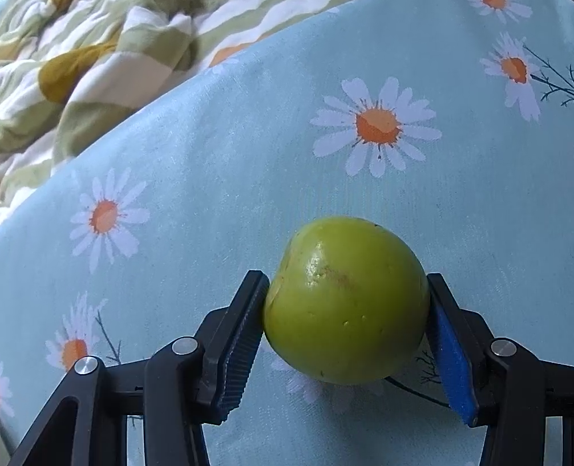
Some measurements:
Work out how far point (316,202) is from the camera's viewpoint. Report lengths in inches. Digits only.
6.0
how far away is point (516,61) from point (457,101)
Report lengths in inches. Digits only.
2.4
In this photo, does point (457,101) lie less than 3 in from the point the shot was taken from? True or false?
false
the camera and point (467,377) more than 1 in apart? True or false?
true
